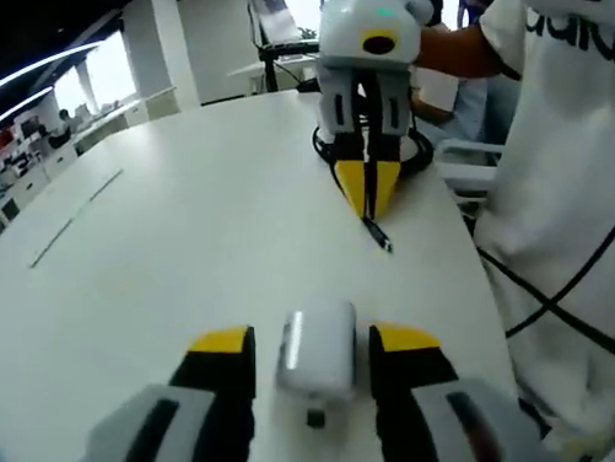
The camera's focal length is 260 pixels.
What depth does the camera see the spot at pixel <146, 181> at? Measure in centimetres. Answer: about 36.5 cm
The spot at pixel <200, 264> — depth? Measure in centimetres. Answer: about 20.9 cm
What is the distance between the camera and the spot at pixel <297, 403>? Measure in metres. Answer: about 0.119 m
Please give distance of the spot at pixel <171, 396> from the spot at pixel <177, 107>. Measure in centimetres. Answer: about 462.2 cm
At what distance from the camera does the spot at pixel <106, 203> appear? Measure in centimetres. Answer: about 33.9 cm
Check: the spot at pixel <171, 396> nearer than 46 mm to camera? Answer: no
